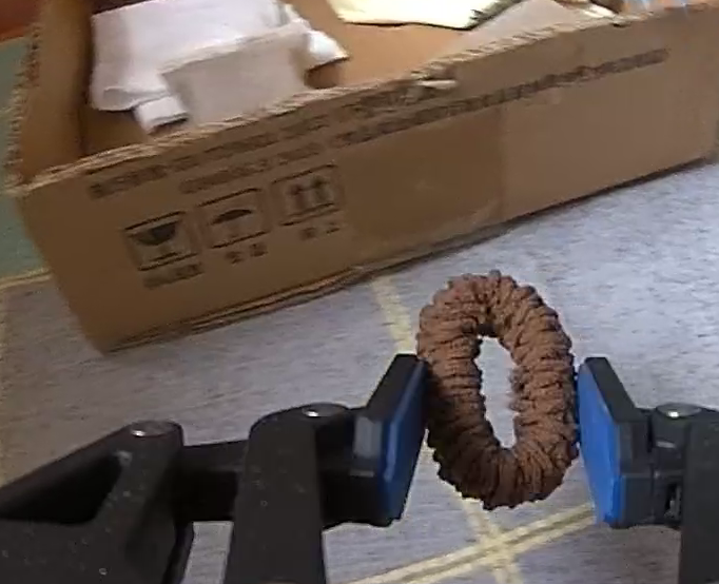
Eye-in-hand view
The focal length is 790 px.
<question>Estimate the real-world distance between pixel (576, 331) and pixel (142, 225). (Unit: m) Leave out the unit.</question>
<answer>0.143</answer>
<question>Measure pixel (585, 516) to pixel (475, 412), straight line. (Unit: m) Leave out the unit.</question>
<answer>0.088</answer>
<question>Depth ordering question: pixel (93, 503) in front of pixel (498, 71) relative to the camera? Yes or no?</question>
<answer>Yes</answer>
<question>Find out if pixel (142, 225) is farther than 0.11 metres from the camera
Yes or no?</question>
<answer>Yes</answer>
<question>Estimate the distance that separates pixel (498, 71) and pixel (93, 503). (Unit: m) Leave out the unit.</question>
<answer>0.184</answer>
<question>is pixel (475, 412) closer than 0.31 metres to the camera
Yes or no?</question>
<answer>Yes</answer>
<question>How much further away from here is pixel (314, 0) than pixel (585, 516)? (Unit: m) Leave out the unit.</question>
<answer>0.182</answer>
